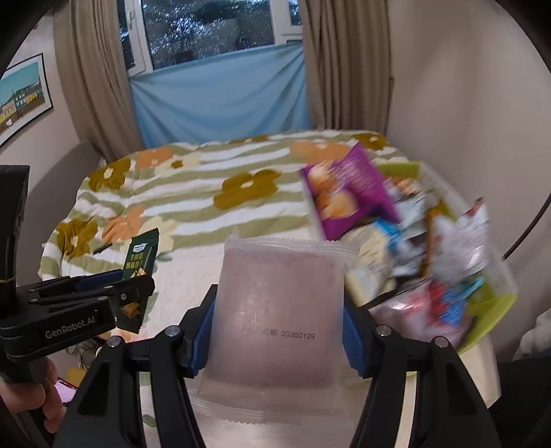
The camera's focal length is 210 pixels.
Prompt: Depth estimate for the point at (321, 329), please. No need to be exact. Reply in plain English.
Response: Depth: 9 cm.

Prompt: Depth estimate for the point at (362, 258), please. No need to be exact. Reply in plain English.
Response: Depth: 23 cm.

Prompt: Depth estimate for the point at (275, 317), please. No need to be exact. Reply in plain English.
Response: Depth: 9 cm.

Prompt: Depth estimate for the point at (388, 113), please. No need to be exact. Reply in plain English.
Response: Depth: 109 cm.

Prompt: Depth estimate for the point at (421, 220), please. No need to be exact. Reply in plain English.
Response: Depth: 23 cm.

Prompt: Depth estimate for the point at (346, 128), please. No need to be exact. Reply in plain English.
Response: Depth: 129 cm.

